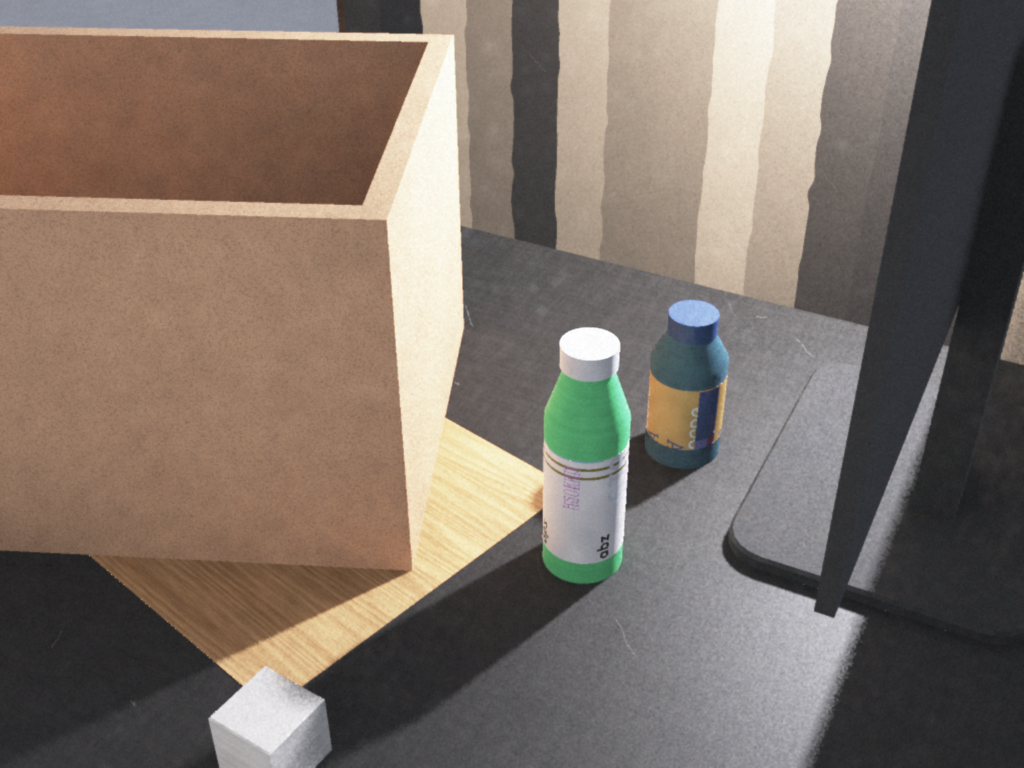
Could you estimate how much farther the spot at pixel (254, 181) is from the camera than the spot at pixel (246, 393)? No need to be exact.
Approx. 0.20 m.
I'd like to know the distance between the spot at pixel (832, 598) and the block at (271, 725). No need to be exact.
Approx. 0.26 m.
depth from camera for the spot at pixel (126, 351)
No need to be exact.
Approx. 0.60 m.
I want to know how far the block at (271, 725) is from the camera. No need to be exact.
Approx. 0.54 m.
